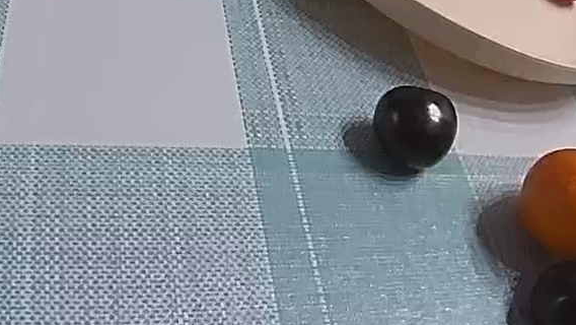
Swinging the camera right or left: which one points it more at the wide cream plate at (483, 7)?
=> right
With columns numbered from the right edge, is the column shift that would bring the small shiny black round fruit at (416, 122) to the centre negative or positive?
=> positive
